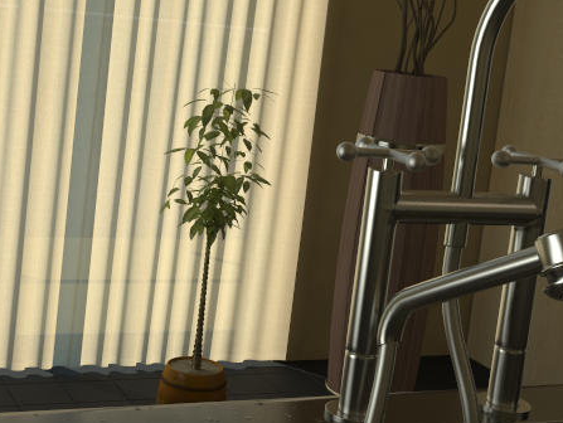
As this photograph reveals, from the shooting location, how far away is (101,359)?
3.22 metres

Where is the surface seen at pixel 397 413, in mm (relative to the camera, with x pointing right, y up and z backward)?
(105, -184, -1041)

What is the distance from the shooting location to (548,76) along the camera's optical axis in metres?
3.50

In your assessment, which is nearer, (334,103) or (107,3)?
(107,3)

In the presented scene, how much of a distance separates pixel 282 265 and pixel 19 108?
3.14 feet

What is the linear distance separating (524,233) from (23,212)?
7.18 ft

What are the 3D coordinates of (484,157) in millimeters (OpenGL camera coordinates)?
(668, 179, -3732)

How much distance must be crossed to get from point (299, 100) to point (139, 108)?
50 centimetres

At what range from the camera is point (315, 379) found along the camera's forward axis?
11.2 ft

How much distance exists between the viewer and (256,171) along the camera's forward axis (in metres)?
3.32

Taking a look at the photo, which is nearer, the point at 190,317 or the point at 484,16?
the point at 484,16

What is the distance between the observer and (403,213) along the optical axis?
98 centimetres

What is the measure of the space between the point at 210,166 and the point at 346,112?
0.93m

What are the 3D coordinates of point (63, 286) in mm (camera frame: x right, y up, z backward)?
(-617, -212, -3146)

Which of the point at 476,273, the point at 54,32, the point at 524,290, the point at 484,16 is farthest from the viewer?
the point at 54,32

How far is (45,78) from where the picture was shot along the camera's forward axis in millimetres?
2967

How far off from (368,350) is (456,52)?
2.72 m

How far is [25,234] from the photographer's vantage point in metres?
3.04

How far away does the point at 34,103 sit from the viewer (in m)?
2.97

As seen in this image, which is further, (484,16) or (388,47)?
(388,47)

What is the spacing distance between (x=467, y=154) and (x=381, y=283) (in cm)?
14

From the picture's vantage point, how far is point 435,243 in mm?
2747

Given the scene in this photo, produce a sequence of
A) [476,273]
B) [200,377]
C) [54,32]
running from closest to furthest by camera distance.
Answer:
[476,273] → [200,377] → [54,32]
